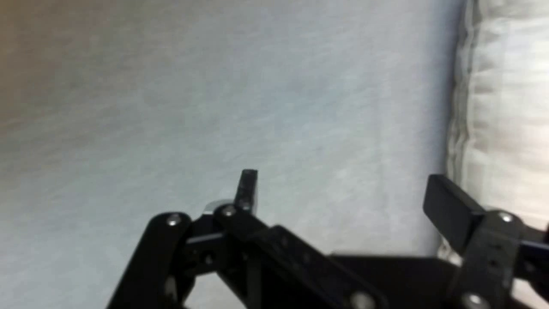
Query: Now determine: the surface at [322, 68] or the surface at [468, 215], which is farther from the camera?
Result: the surface at [322, 68]
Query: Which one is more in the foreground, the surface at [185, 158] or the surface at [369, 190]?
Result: the surface at [185, 158]
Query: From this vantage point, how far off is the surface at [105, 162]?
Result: about 24 cm
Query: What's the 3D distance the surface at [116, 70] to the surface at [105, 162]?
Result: about 7 cm
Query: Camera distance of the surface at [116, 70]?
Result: about 24 cm
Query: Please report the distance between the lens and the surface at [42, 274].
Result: about 25 cm
